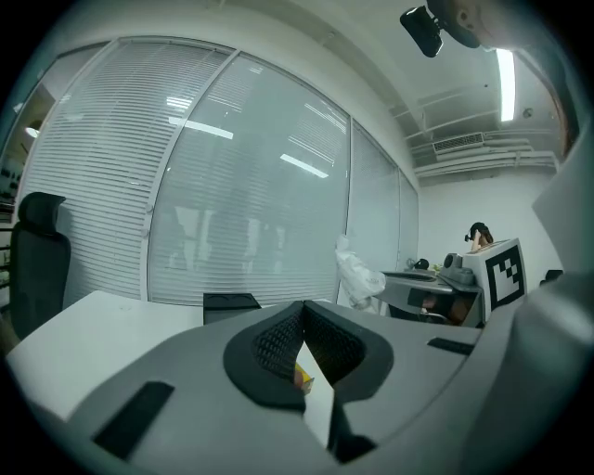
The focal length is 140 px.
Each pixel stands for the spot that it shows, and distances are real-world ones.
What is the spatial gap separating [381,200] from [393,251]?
24.20 inches

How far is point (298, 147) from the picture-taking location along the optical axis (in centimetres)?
75.1

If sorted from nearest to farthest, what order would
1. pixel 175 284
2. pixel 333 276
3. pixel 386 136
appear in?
pixel 175 284 < pixel 333 276 < pixel 386 136

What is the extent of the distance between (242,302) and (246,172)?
57.4cm

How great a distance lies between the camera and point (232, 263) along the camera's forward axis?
592mm

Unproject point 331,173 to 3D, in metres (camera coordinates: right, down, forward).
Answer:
(0.225, -0.415, 0.886)

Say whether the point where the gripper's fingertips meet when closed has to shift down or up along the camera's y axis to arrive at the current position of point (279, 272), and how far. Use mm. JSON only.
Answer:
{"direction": "down", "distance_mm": 139}

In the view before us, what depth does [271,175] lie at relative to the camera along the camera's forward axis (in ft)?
2.21

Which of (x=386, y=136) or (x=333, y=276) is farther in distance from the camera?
(x=386, y=136)

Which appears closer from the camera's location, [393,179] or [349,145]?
[349,145]

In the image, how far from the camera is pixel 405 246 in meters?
1.65

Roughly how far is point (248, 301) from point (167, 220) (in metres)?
0.47

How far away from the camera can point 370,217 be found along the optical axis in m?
1.14

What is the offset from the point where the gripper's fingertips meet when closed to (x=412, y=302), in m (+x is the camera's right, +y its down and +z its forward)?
(0.107, 0.015, 0.000)

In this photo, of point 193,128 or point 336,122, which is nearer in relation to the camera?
point 193,128

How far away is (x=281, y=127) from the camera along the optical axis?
69.1cm

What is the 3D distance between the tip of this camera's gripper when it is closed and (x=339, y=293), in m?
0.94

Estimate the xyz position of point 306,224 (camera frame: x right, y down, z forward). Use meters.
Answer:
(0.048, -0.065, 0.788)

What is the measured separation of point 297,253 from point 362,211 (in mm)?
677

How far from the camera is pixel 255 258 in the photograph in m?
0.65

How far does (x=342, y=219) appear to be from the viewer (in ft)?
3.09

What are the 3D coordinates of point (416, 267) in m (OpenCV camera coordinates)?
(2.002, 0.549, 1.939)

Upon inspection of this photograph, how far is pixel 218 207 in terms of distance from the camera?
0.56 metres

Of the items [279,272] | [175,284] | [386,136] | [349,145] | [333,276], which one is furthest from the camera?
[386,136]

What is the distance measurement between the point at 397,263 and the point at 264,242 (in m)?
1.67

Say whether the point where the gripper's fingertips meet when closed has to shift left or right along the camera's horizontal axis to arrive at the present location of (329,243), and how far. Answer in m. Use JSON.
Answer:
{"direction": "right", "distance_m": 0.187}

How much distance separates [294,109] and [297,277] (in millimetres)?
1064
